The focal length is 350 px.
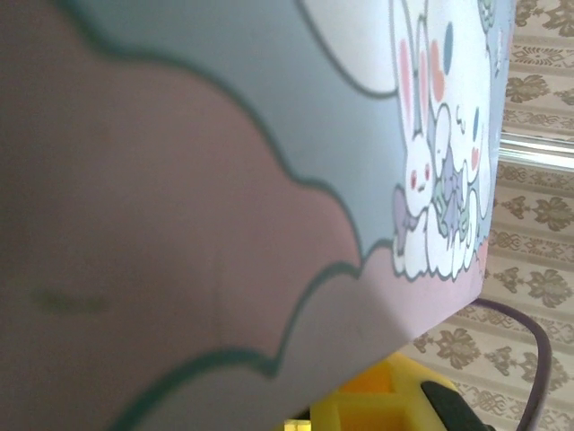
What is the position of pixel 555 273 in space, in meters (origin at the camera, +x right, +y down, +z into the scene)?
(0.474, 0.102, 0.617)

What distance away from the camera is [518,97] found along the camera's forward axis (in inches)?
22.96

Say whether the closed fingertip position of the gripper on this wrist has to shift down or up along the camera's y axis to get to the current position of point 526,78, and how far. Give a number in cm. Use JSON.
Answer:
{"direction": "up", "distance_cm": 25.0}

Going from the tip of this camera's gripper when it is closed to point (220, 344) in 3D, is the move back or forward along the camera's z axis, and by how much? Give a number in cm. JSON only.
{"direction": "back", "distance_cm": 5.0}

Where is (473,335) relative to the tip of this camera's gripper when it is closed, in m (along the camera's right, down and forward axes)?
(0.320, 0.174, 0.512)

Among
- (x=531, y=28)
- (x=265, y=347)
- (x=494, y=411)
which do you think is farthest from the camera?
(x=494, y=411)

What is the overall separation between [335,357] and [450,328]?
643mm

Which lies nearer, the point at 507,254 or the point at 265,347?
the point at 265,347

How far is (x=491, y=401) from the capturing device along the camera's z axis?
0.571 m

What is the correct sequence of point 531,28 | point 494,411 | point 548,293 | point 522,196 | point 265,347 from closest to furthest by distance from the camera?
point 265,347, point 531,28, point 494,411, point 548,293, point 522,196

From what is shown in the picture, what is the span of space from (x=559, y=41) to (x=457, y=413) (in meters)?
0.603

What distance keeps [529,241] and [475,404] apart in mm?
304

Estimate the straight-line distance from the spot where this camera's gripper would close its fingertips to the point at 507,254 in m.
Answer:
0.677

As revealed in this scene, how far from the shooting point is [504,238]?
0.649m

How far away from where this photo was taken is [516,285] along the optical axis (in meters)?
0.620

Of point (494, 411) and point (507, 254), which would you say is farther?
point (507, 254)

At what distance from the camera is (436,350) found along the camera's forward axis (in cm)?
60.7

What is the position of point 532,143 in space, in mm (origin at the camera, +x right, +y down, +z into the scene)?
(468, -141, 668)

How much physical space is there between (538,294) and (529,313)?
0.040 meters

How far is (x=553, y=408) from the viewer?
55.7 centimetres

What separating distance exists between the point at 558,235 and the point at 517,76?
0.304 meters

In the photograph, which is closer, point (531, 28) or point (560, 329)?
point (531, 28)

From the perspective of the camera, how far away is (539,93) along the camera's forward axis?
0.563m

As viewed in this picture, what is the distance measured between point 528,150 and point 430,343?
0.418 m

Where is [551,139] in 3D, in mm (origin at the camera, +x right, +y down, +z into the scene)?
(497, -145, 658)

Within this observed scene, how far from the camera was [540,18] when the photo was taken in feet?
1.474

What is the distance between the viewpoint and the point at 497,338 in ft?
1.965
